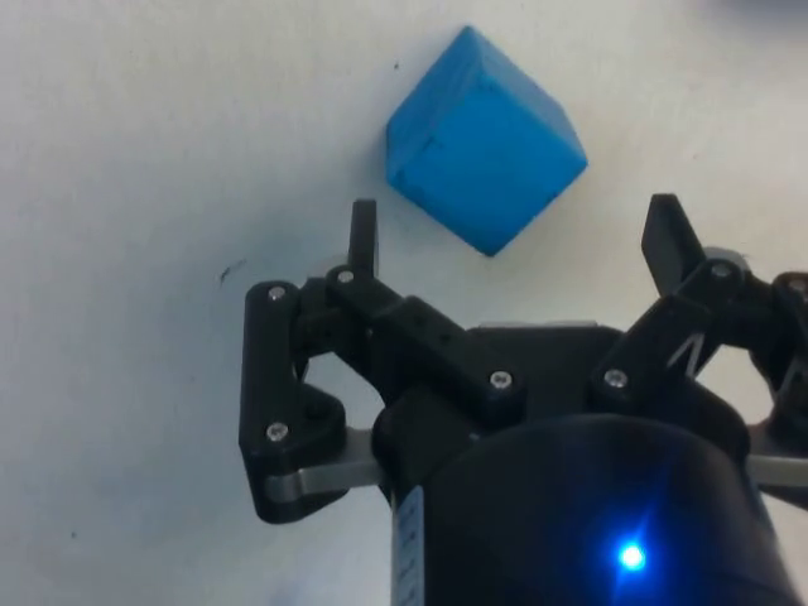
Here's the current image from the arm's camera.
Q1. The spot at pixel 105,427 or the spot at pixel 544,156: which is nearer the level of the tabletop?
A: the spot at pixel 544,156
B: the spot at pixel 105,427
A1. B

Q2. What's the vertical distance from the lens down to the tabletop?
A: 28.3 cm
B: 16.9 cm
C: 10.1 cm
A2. A

